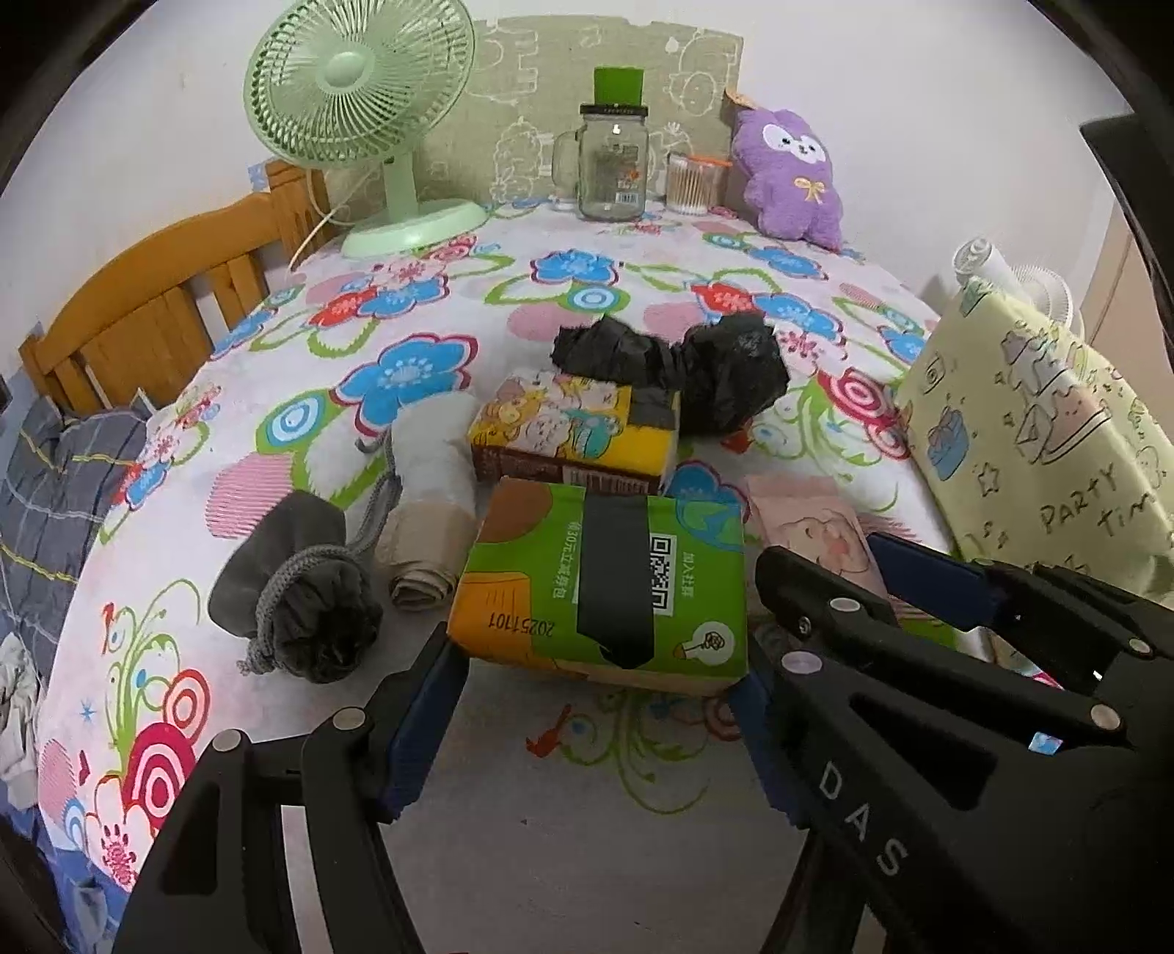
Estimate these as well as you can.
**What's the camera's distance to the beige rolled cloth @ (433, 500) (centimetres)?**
14.8 cm.

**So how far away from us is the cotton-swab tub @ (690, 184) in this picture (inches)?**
17.1 in.

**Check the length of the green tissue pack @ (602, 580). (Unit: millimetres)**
69 mm.

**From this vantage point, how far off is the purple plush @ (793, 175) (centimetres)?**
38.0 cm.

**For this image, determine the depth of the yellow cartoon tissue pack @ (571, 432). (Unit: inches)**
6.2 in.

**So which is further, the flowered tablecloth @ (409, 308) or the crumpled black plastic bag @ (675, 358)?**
The flowered tablecloth.

